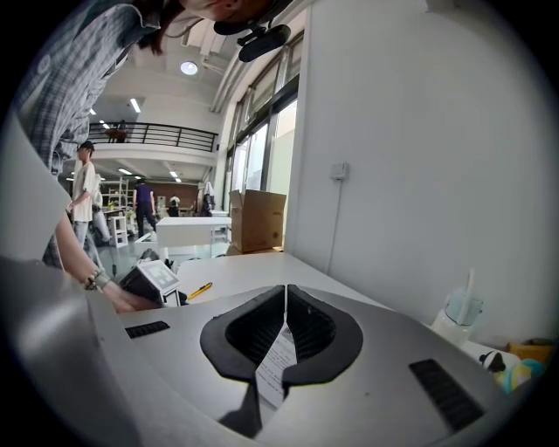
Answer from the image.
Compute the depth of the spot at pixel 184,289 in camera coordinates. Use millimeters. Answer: About 348 mm.
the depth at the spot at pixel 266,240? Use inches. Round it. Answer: About 38 in.
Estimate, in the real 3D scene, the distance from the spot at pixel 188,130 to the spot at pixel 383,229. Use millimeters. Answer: About 5900 mm.
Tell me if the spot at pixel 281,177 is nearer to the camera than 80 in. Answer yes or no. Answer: Yes.
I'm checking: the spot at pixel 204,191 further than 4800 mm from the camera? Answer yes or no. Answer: No.
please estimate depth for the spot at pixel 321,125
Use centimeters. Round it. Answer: About 67 cm.
